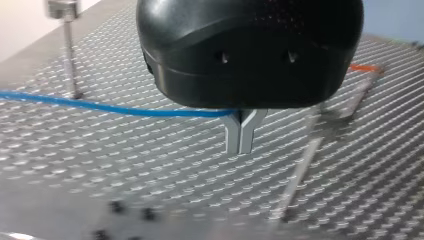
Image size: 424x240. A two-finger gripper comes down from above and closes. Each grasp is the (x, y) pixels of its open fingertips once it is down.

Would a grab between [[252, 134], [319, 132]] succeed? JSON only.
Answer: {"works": false, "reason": "finger_hits_object"}

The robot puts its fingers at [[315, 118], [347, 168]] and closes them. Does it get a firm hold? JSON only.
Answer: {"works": true}

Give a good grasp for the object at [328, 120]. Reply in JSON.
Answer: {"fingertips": [[280, 142], [370, 137]]}

